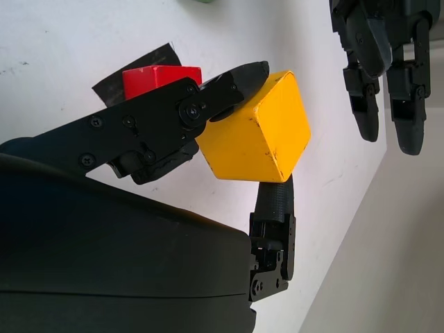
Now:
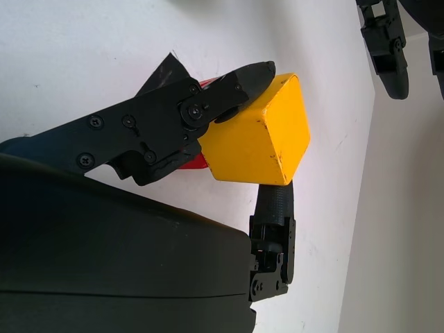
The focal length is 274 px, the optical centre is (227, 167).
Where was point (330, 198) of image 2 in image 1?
[306, 228]
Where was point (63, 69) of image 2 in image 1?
[71, 27]
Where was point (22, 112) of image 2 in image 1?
[28, 47]
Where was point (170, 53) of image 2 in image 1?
[168, 43]
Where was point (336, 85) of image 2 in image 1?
[340, 125]
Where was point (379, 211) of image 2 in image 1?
[358, 260]
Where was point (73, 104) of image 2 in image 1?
[71, 56]
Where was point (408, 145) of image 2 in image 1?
[406, 204]
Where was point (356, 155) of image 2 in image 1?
[349, 198]
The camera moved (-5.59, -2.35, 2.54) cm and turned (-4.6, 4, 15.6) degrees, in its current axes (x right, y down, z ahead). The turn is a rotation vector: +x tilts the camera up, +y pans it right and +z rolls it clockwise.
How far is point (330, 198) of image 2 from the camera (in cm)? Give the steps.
Same point in image 1: (306, 228)
Lens distortion: small
Without the rotation = (306, 228) rotated by (4.6, -4, -15.6) degrees = (295, 184)
Shift in x = 295 - 330 = -35 px
Pixels from centre = 295 - 227 = 68 px
Depth = (focal length × move right - pixels from centre × move ahead) / shift = (274 × (-5.59) - 68 × 2.54) / (-35) = (-1531.66 - 172.72) / (-35) = -1704.38 / (-35) = 48.7 cm
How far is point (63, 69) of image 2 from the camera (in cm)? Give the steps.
Same point in image 1: (71, 27)
Lens distortion: small
Without the rotation = (71, 27) rotated by (4.6, -4, -15.6) degrees = (-1, 46)
Shift in x = -1 - 63 = -64 px
Pixels from centre = -1 - 227 = -228 px
Depth = (focal length × move right - pixels from centre × move ahead) / shift = (274 × (-5.59) - (-228) × 2.54) / (-64) = (-1531.66 - (-579.12)) / (-64) = -952.54 / (-64) = 14.9 cm
